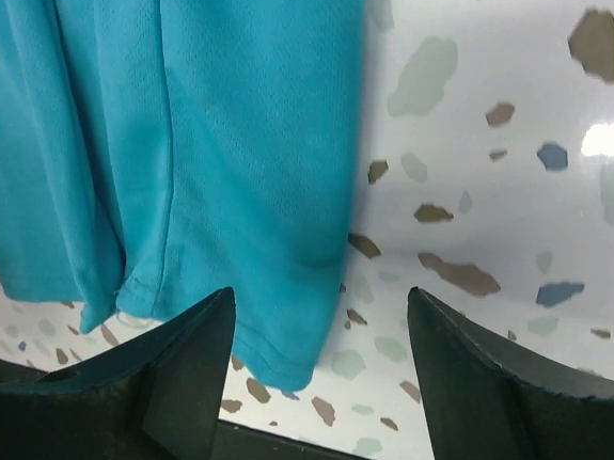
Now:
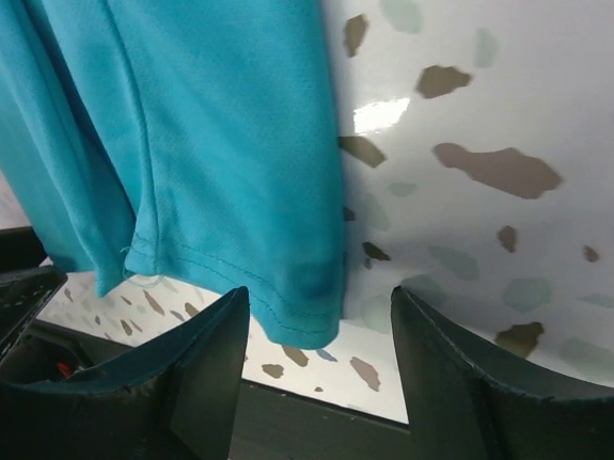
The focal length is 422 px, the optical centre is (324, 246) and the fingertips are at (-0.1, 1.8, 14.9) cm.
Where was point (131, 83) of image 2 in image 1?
[169, 158]
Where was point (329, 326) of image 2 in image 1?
[311, 373]
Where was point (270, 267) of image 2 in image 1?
[263, 318]
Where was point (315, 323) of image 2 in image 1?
[301, 371]
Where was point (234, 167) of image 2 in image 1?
[246, 235]
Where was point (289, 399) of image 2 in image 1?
[241, 432]
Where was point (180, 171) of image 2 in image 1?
[196, 233]
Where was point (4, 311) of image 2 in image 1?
out of view
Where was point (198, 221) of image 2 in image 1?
[200, 275]
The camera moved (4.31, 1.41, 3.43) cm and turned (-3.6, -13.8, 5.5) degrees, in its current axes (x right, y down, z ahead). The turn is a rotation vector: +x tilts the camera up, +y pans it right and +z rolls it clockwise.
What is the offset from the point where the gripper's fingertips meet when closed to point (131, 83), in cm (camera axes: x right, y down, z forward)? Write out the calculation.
Match in image 1: (169, 158)
Lens distortion: small
Corrected for the turn = (169, 158) rotated by (3.6, 13.8, -5.5) degrees = (267, 146)
Parallax in x = 267 - 131 = 136 px
Pixels from centre = 267 - 324 = -57 px
Depth = (focal length * move right - pixels from centre * move ahead) / parallax = (422 * 4.31 - (-57) * 3.43) / 136 = (1818.82 - (-195.51)) / 136 = 2014.33 / 136 = 14.8 cm
Right of the camera = (x - centre x) * depth / focal length = (131 - 324) * 14.8 / 422 = -6.8 cm
Down from the camera = (y - centre y) * depth / focal length = (83 - 246) * 14.8 / 422 = -5.7 cm
From the fingertips = (right, down, depth) - fingertips = (-6.8, -5.7, 14.8) - (-0.1, 1.8, 14.9) = (-6.7, -7.5, -0.1) cm
Between the fingers? no
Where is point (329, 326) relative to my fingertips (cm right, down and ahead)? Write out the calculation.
Match in image 1: (311, 373)
Lens distortion: small
Corrected for the turn = (311, 373) rotated by (3.6, 13.8, -5.5) degrees = (424, 343)
Parallax in x = 424 - 329 = 95 px
Pixels from centre = 424 - 324 = 100 px
Depth = (focal length * move right - pixels from centre * move ahead) / parallax = (422 * 4.31 - 100 * 3.43) / 95 = (1818.82 - 343) / 95 = 1475.82 / 95 = 15.5 cm
Right of the camera = (x - centre x) * depth / focal length = (329 - 324) * 15.5 / 422 = 0.2 cm
Down from the camera = (y - centre y) * depth / focal length = (326 - 246) * 15.5 / 422 = 2.9 cm
From the fingertips = (right, down, depth) - fingertips = (0.2, 2.9, 15.5) - (-0.1, 1.8, 14.9) = (0.3, 1.1, 0.6) cm
Between the fingers? maybe
